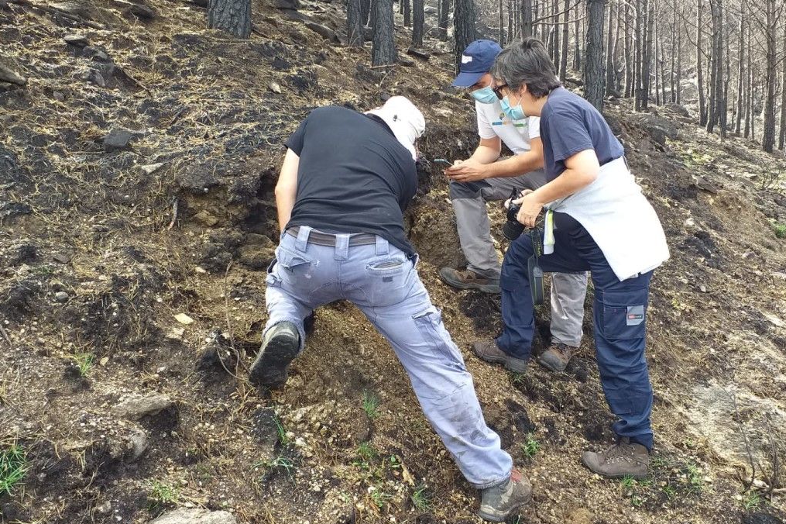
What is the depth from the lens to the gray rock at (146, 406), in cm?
255.5
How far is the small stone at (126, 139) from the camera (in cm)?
403.1
